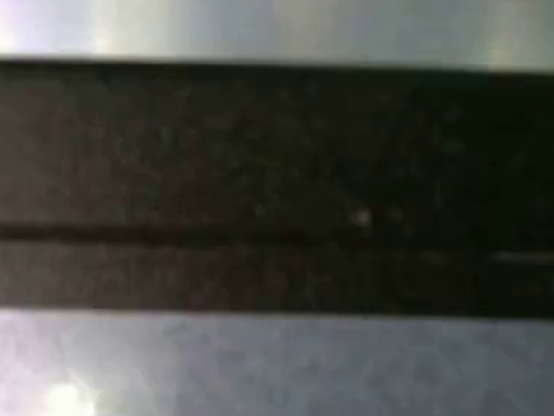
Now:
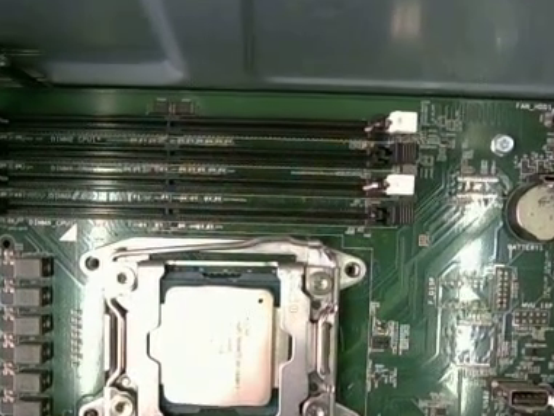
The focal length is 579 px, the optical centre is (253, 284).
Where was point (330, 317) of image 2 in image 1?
out of view
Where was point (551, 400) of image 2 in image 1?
out of view
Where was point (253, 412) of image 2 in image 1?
out of view
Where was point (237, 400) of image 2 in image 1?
out of view
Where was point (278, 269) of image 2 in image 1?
out of view
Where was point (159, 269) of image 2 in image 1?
out of view
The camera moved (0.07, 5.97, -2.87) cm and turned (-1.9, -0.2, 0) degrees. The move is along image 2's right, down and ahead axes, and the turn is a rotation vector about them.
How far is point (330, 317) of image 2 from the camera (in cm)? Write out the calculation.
In image 1: out of view, so can't triangulate
Estimated depth ≈ 20.4 cm
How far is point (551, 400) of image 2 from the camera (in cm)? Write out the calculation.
In image 1: out of view, so can't triangulate
Estimated depth ≈ 19.9 cm
